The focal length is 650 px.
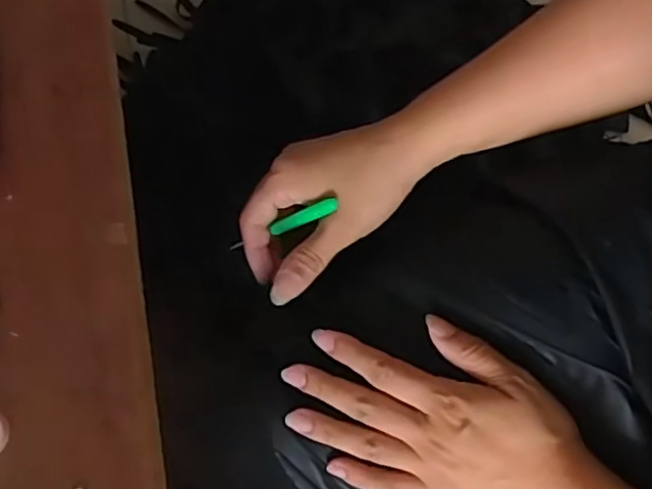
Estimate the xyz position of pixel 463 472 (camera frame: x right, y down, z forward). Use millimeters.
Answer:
(76, 127, 350)

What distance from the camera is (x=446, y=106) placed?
388 millimetres

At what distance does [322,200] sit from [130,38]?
58.3 centimetres

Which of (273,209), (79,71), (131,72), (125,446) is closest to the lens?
(125,446)

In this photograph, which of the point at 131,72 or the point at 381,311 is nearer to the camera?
the point at 381,311

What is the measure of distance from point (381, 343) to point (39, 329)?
0.590ft

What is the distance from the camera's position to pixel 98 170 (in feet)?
1.15

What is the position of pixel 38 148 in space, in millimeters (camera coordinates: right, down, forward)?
(-147, -49, 352)

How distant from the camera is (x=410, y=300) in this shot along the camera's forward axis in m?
0.38

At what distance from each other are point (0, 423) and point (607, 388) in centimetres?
30.5

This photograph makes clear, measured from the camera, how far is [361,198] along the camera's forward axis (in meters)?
0.40

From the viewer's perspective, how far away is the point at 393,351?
376 mm

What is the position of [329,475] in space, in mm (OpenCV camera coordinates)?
(3, 138, 384)

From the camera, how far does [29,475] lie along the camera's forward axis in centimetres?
31.0

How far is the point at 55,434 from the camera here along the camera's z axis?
314 millimetres

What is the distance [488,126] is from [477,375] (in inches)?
5.91

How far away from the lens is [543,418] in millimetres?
340

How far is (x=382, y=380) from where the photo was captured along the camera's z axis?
1.192 feet

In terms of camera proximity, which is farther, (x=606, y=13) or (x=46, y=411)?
(x=606, y=13)

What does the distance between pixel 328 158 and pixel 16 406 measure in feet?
0.69

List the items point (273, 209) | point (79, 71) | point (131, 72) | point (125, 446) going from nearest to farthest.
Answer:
point (125, 446)
point (79, 71)
point (273, 209)
point (131, 72)

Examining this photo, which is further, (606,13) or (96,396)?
(606,13)

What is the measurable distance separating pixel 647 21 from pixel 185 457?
38.3 cm
